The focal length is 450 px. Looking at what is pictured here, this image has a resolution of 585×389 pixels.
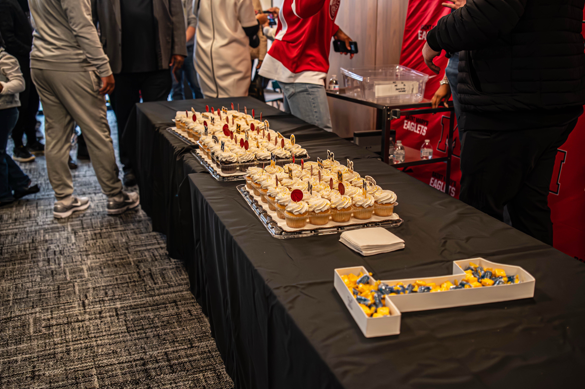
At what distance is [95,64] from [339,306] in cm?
255

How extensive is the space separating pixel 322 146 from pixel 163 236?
54.0 inches

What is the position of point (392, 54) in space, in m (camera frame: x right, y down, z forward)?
(0.87, -1.21, 3.90)

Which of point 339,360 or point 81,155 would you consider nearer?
point 339,360

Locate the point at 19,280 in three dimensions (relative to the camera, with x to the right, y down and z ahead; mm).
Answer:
(-1465, 463, 2474)

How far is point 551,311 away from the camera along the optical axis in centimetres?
89

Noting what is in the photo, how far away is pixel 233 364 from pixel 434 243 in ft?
2.44

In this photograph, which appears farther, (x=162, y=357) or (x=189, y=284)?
(x=189, y=284)

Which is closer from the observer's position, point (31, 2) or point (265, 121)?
point (265, 121)

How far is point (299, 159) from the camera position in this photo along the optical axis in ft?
6.30

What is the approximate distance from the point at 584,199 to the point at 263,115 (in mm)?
1889

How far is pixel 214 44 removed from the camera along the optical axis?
344 cm

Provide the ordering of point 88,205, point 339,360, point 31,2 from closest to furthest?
1. point 339,360
2. point 31,2
3. point 88,205

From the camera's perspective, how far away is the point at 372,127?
14.2 feet

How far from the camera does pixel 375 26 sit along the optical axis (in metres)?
4.11

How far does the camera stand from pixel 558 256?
1103 mm

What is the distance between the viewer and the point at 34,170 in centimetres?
442

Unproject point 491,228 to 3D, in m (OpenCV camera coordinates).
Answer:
(0.55, 0.09, 1.25)

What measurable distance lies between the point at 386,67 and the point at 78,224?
2.47 m

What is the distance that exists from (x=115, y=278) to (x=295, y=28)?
1772mm

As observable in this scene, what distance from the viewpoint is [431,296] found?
884 millimetres

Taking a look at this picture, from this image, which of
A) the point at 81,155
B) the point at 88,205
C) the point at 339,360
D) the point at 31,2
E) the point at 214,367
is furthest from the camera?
the point at 81,155

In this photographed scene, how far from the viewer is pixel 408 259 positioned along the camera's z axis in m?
1.10
